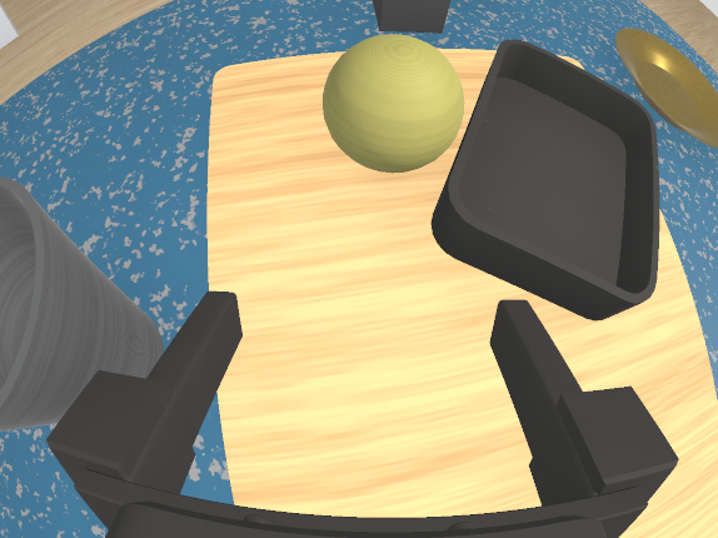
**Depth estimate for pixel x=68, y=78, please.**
22.1 cm

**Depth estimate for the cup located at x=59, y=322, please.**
7.7 cm

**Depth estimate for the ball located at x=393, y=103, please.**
14.3 cm

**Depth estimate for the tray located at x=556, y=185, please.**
20.0 cm

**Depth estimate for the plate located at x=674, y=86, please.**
25.5 cm

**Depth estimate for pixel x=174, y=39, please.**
23.4 cm

